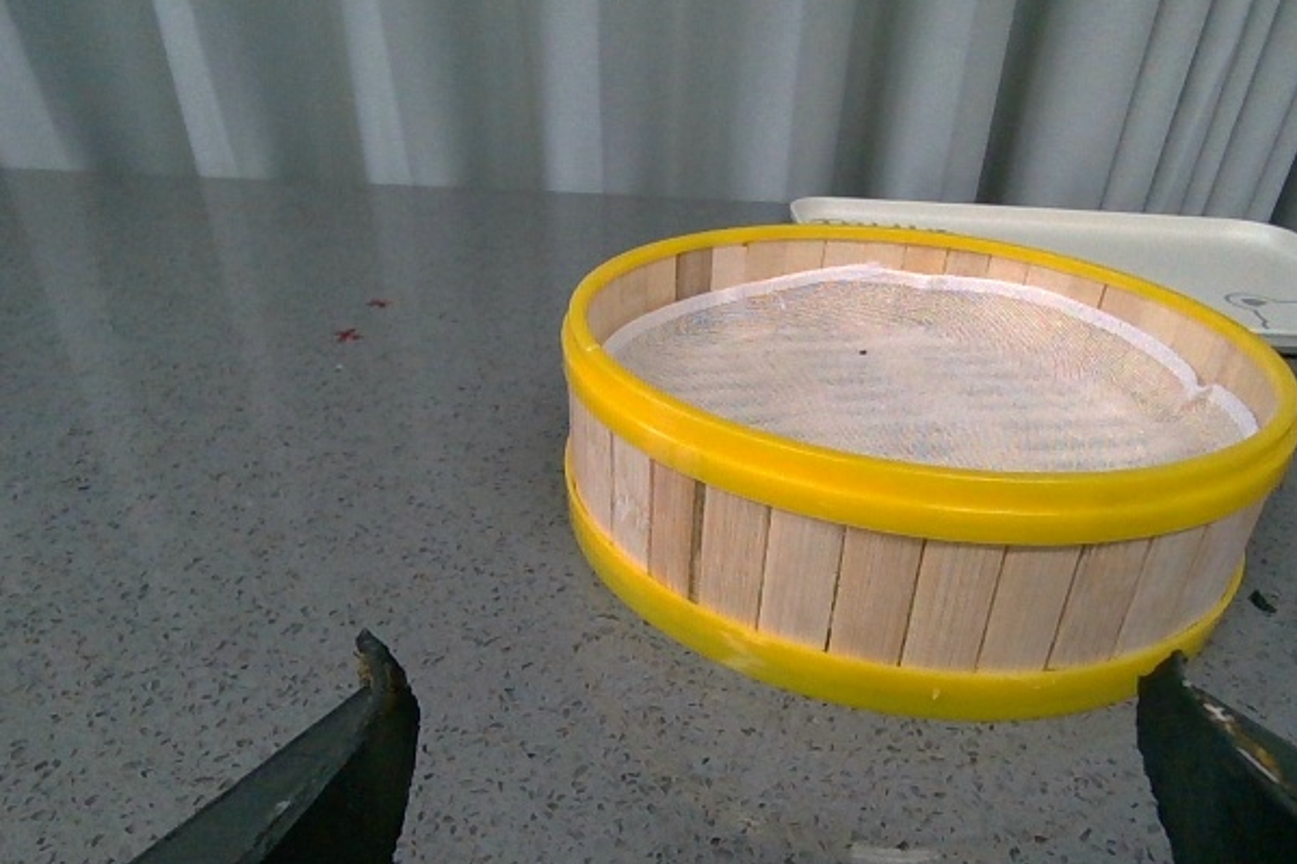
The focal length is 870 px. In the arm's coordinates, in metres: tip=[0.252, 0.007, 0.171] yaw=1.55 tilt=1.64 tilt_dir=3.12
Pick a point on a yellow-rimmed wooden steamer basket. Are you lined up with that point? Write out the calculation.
Yellow-rimmed wooden steamer basket: pixel (862, 581)
Where the gripper would land if lowered vertically: below the image
Gap right in the image ≈ 0.030 m
Gap up in the image ≈ 0.086 m
Image right, in the arm's axes = (cos(yaw), sin(yaw)) = (cos(1.55), sin(1.55)) = (0.021, 1.000)
Image up, in the arm's axes = (-sin(yaw), cos(yaw)) = (-1.000, 0.021)
Move = gap right × image right + gap up × image up = 0.030 × (0.021, 1.000) + 0.086 × (-1.000, 0.021) = (-0.085, 0.032) m
New position = tip + move = (0.252, 0.007) + (-0.085, 0.032) = (0.167, 0.039) m
Distance to move = √((-0.085)² + 0.032²) = 0.091 m
Lined up (within 0.02 m)? 0.091 ≥ 0.02, so no
